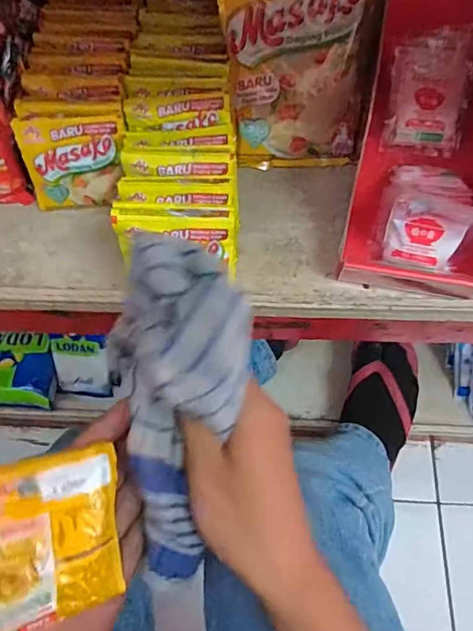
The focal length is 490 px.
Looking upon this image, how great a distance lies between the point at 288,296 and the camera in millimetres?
392

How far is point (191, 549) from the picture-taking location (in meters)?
0.266

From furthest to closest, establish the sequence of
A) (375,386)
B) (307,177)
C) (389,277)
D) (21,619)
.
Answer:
(375,386)
(307,177)
(389,277)
(21,619)

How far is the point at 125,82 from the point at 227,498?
13.71 inches

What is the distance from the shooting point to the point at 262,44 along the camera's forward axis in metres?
0.408

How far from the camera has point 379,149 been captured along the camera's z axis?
0.456 meters

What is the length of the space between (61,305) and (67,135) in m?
0.138

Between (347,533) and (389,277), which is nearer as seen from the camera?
(347,533)

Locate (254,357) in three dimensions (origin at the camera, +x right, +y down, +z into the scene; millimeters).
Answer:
(28, 66, 752)

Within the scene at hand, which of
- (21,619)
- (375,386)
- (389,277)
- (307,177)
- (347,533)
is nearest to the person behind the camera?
(21,619)

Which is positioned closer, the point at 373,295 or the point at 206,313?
the point at 206,313

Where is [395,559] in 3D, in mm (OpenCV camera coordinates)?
(259, 398, 785)

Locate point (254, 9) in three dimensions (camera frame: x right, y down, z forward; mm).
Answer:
(15, -249, 399)

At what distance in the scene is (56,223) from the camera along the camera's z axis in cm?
43.6

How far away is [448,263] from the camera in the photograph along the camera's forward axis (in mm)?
390

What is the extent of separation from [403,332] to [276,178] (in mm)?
181

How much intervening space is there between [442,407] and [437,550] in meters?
0.218

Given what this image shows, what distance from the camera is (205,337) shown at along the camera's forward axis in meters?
0.236

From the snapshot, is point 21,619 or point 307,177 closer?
point 21,619

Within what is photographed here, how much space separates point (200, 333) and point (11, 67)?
31.6 cm

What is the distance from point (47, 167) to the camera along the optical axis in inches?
16.25

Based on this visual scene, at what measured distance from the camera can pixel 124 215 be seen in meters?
0.350

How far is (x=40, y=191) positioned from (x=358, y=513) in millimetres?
365
